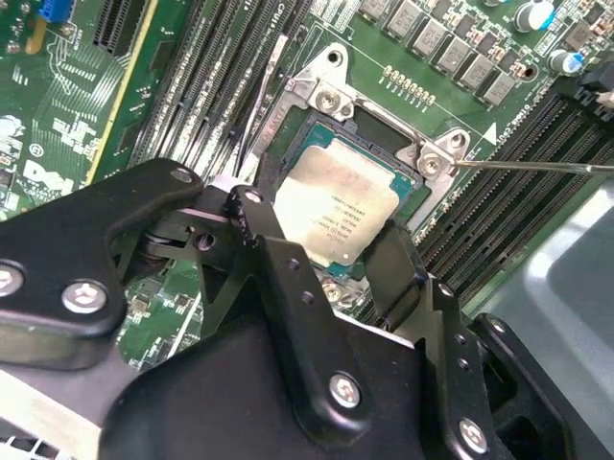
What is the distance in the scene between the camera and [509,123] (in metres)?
0.145

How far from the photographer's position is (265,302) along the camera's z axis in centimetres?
7.9

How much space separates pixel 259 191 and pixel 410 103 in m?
0.068

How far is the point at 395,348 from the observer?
8.8cm

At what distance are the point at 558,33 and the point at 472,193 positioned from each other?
63 mm

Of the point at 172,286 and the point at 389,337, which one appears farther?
the point at 172,286

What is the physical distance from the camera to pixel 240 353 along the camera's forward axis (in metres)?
0.066

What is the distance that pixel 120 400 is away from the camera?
54 millimetres

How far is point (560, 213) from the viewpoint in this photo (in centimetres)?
16.2

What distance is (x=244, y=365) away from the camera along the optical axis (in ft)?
0.210

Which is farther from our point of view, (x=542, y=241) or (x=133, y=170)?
(x=542, y=241)

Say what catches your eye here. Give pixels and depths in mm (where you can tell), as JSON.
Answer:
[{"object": "cpu", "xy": [331, 203], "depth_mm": 152}, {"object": "thin lever wire", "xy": [537, 166]}]

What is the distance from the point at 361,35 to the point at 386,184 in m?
0.054

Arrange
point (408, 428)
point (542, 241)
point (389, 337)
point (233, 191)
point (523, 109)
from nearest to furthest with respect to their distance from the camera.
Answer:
1. point (408, 428)
2. point (389, 337)
3. point (233, 191)
4. point (523, 109)
5. point (542, 241)

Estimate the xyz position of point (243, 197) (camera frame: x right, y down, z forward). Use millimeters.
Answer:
(-18, -9, 110)

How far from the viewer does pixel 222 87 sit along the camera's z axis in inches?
5.42

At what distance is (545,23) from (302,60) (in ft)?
0.263

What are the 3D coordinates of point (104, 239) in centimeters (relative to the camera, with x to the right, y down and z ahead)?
(-3.7, 0.2, 7.0)
